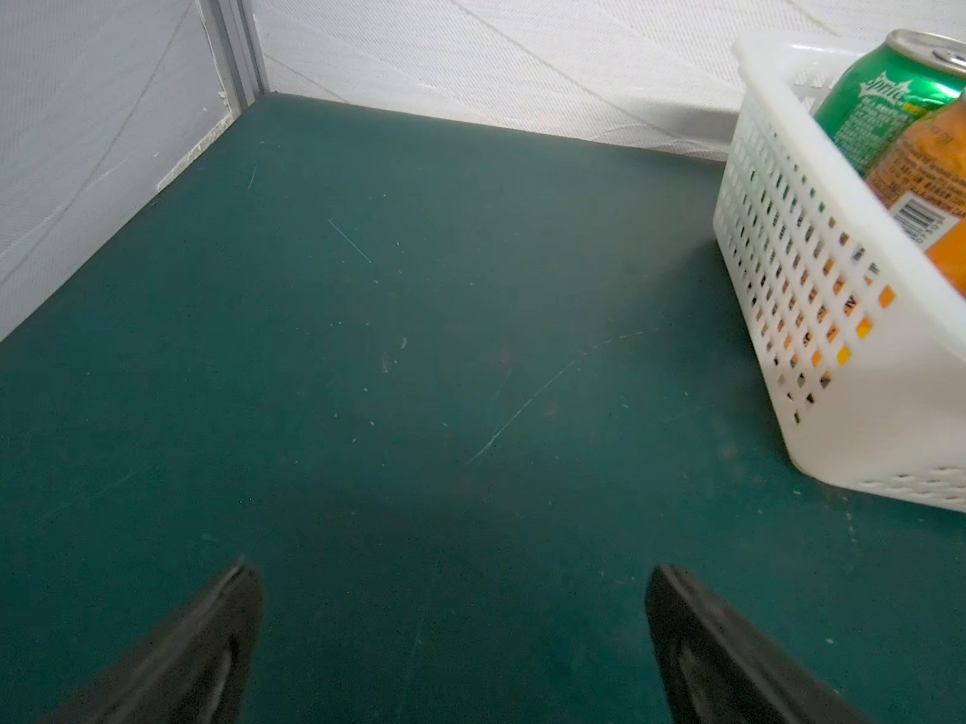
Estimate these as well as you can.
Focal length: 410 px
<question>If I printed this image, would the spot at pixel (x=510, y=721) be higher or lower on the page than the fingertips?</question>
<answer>The spot at pixel (x=510, y=721) is lower in the image.</answer>
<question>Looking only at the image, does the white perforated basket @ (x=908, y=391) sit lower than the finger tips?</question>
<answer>No.</answer>
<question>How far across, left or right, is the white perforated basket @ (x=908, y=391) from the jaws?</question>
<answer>Lining my fingers up with the white perforated basket takes a sideways move of 5.8 inches to the right.</answer>
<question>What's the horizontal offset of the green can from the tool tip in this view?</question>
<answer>To be in line with the green can, the fingertips should slide 8.0 inches to the right.</answer>
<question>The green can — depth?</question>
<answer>Relative to the camera, the green can sits at a depth of 7.1 inches.</answer>
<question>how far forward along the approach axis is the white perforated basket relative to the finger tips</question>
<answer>Depth-wise, along the approach, the white perforated basket lies in front of the fingers by 2.0 inches.</answer>
